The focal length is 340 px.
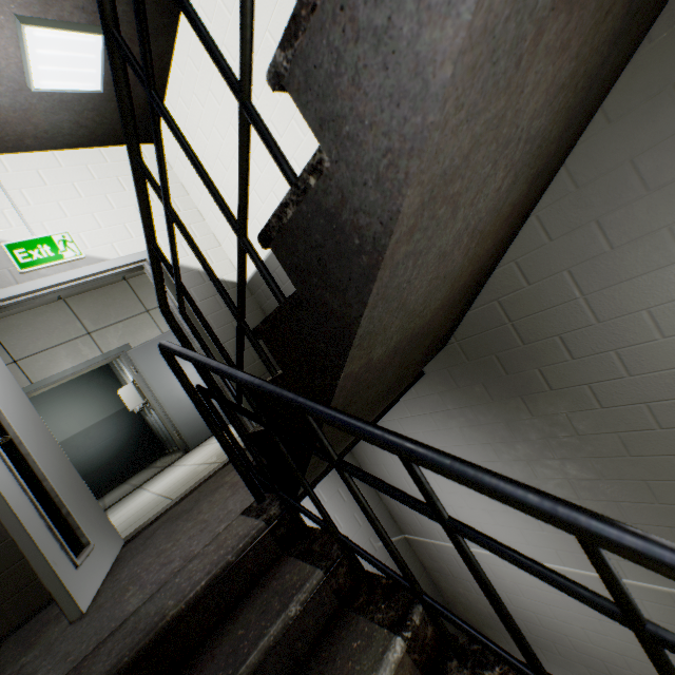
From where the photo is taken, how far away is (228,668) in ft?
3.51

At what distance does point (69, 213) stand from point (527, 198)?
370 cm

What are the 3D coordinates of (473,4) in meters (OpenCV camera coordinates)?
(0.16, -0.41, 0.41)

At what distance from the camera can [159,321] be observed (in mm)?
6344

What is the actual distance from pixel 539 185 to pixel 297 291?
1252mm

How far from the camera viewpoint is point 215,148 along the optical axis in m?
3.18

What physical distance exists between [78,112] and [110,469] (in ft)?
26.4

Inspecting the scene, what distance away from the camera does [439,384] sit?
2666 millimetres

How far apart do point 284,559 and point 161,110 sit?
1.71 meters

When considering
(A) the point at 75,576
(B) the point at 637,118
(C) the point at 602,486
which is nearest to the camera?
(B) the point at 637,118

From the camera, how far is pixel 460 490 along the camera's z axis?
3.05m

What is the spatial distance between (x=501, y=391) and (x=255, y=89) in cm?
288

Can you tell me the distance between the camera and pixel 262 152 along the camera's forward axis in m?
2.82

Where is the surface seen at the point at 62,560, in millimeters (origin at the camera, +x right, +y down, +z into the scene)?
(-1430, 1161, 1757)

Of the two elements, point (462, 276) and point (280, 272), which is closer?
point (462, 276)

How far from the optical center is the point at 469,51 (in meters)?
0.46

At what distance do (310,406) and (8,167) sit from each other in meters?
3.81

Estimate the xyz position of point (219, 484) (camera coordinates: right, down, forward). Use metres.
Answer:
(-0.89, 1.11, 2.54)

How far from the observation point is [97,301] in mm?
5875

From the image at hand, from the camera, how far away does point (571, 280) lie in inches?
69.9

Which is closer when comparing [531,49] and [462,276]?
[531,49]

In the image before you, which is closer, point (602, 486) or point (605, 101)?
point (605, 101)

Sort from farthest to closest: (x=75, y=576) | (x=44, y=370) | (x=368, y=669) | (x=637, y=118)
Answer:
(x=44, y=370)
(x=75, y=576)
(x=637, y=118)
(x=368, y=669)
